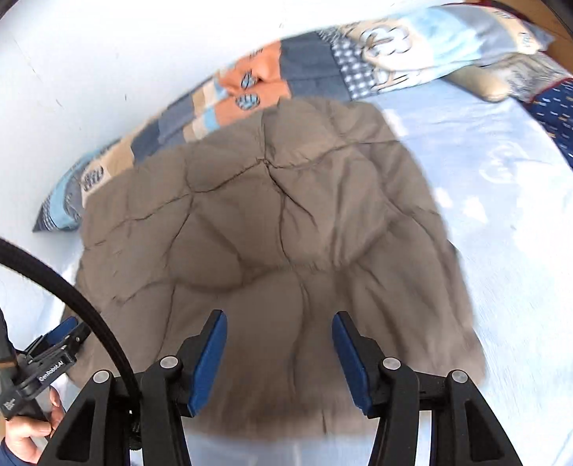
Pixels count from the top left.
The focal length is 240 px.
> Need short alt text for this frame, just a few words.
Gripper over a creased brown cloth
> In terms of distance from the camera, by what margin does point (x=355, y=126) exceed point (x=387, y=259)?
58 millimeters
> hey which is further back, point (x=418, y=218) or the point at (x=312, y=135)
the point at (x=312, y=135)
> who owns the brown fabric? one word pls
Unknown
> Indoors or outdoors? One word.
Indoors
